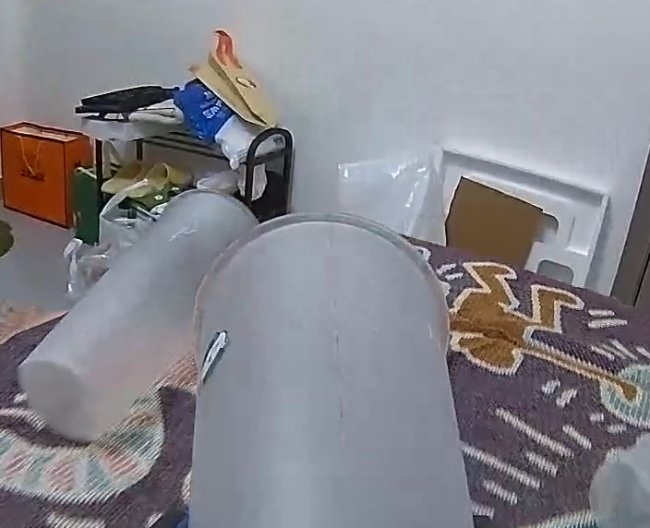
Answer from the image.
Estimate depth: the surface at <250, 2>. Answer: 6.3 ft
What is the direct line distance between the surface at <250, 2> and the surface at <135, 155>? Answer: 2.2 ft
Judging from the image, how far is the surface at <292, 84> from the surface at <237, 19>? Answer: 0.9 ft
